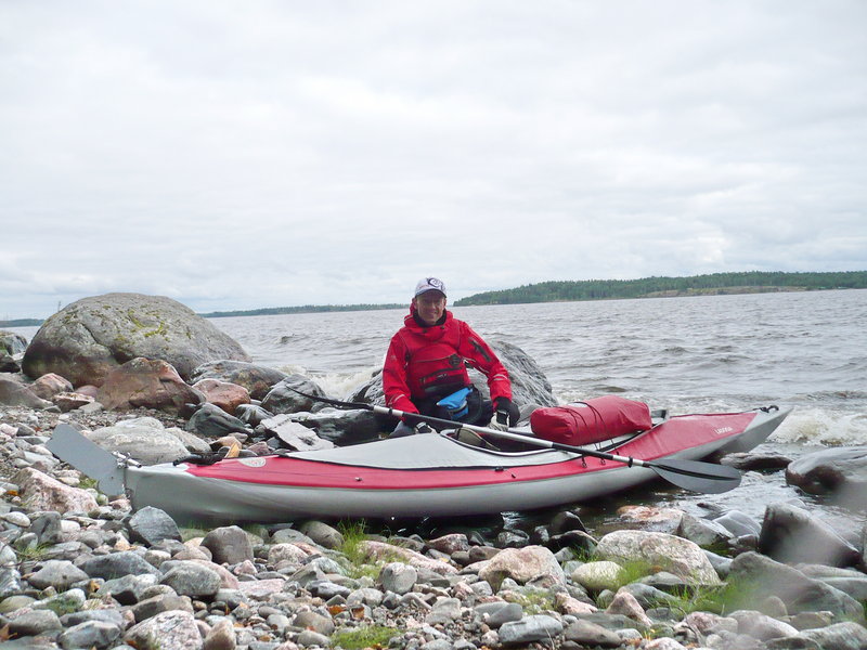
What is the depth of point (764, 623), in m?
3.020
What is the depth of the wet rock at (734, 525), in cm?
543.4
